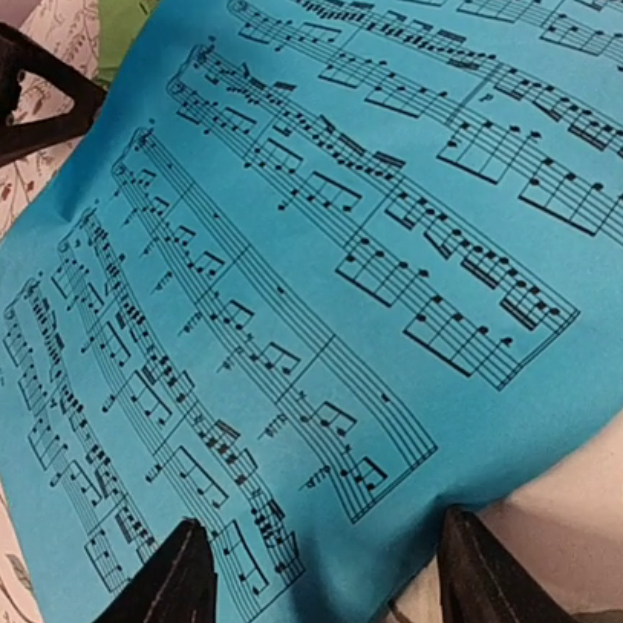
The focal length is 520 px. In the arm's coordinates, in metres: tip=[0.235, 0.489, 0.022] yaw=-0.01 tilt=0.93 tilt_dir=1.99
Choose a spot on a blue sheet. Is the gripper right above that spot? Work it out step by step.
Blue sheet: at (412, 189)
Spot straight below the gripper: (355, 533)
Offset right in the picture: about 0.019 m
Offset up in the picture: about 0.078 m
Picture right, in the arm's axes = (cos(yaw), sin(yaw)) = (cos(-0.01), sin(-0.01)) = (1.000, -0.010)
Picture up, in the arm's axes = (-sin(yaw), cos(yaw)) = (0.010, 1.000)
Move = offset right * picture right + offset up * picture up = 0.019 * (1.000, -0.010) + 0.078 * (0.010, 1.000) = (0.020, 0.078) m
Target = tip + move = (0.235, 0.489) + (0.020, 0.078) = (0.255, 0.567) m
Distance to move = sqrt(0.020^2 + 0.078^2) = 0.081 m
Lined up (within 0.02 m)? 0.081 >= 0.02, so no
